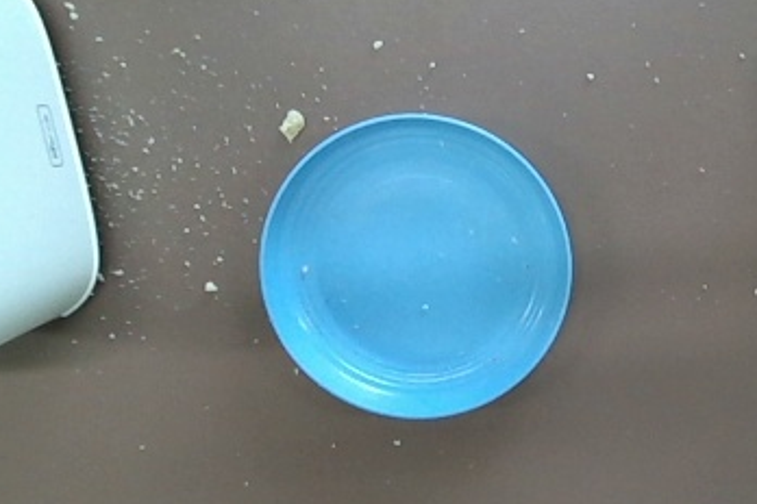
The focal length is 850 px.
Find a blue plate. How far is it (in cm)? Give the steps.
Pixel: (416, 266)
Opposite edges: (276, 196), (556, 336)
Size in the image = sqrt((556 - 276)^2 + (336 - 196)^2) = 313 px
Real size: about 19.9 cm
Depth = focal length * real size / size in the image = 850 * 19.9 / 313 = 54.0 cm
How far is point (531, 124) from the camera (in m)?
0.547
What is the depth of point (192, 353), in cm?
56.9
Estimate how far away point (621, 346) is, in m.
0.571
